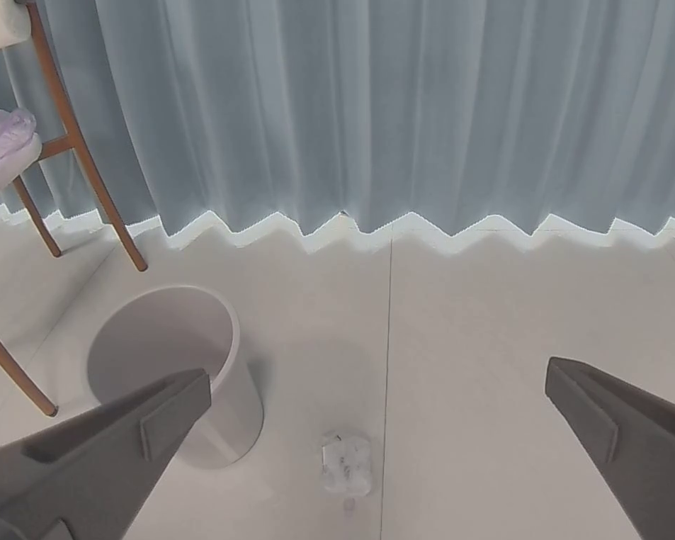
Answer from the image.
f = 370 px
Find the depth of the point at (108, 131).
approximately 84.2 cm
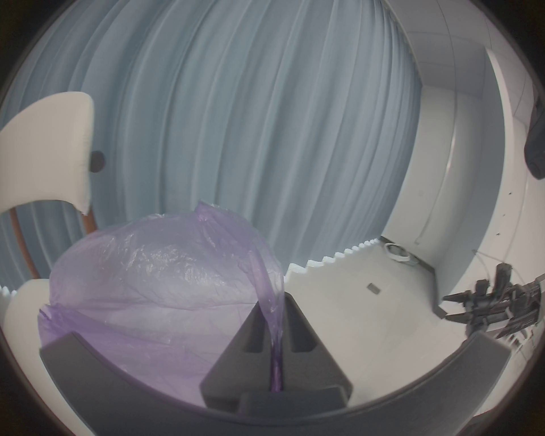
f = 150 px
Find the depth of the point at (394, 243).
approximately 178.7 cm
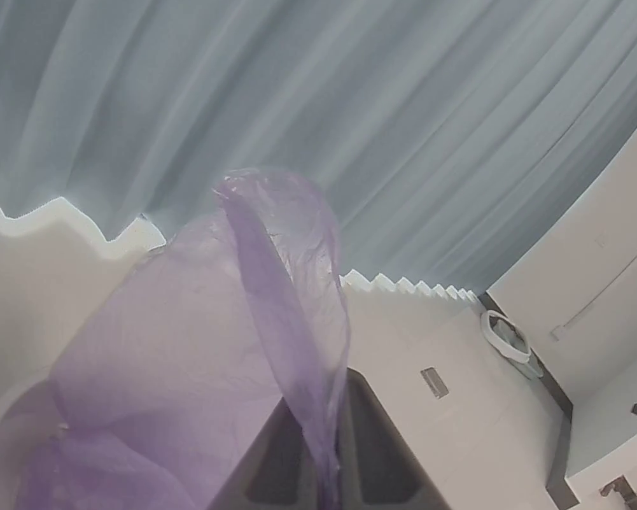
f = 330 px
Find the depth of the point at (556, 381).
approximately 191.6 cm
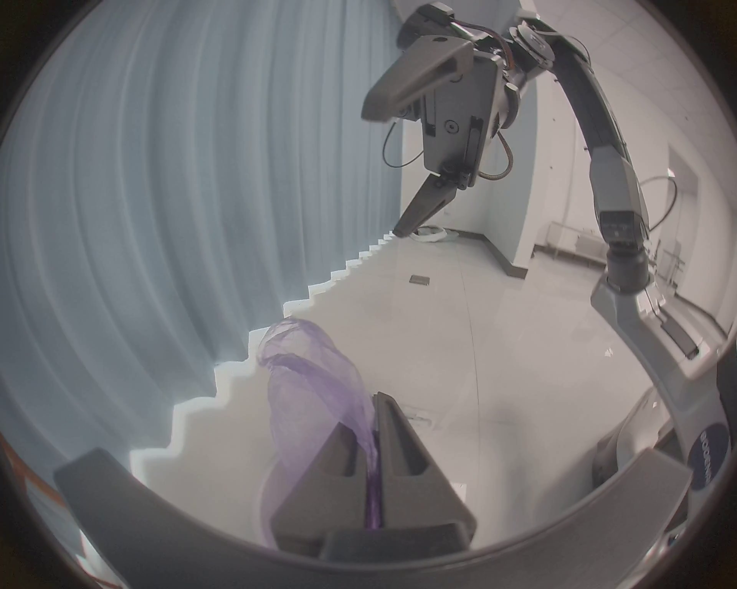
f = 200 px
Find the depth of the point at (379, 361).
approximately 61.2 cm
